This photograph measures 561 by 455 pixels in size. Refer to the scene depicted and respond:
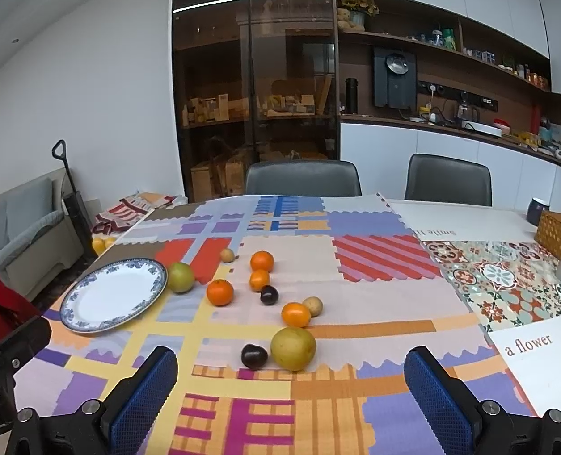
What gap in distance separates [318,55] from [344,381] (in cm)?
148.3

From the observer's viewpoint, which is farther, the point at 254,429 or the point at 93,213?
the point at 93,213

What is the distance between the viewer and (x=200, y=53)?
1.238 m

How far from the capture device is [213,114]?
4.547ft

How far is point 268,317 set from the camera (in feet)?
1.162

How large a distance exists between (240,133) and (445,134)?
1075mm

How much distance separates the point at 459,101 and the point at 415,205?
1.271m

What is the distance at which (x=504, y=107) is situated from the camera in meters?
1.373

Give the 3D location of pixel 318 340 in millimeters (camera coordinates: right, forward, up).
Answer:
(45, 310, -136)

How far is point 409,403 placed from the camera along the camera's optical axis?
213 mm

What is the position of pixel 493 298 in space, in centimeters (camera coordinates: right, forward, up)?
(35.3, 34.6, -10.5)

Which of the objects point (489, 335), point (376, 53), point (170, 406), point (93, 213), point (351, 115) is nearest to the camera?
point (170, 406)

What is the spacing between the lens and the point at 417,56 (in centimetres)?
135.2

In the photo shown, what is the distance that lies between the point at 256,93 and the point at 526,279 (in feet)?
4.339

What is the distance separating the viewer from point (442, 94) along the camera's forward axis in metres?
1.400

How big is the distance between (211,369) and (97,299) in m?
0.277

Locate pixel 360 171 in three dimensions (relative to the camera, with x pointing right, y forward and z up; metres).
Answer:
(0.376, 1.270, 0.277)

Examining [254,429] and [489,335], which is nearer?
[254,429]

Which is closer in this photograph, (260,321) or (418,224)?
(260,321)

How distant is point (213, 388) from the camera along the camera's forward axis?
0.250 metres

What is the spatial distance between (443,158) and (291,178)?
1.967 ft

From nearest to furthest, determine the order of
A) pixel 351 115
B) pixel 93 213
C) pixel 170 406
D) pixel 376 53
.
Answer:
1. pixel 170 406
2. pixel 351 115
3. pixel 376 53
4. pixel 93 213

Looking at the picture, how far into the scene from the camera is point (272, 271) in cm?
46.1
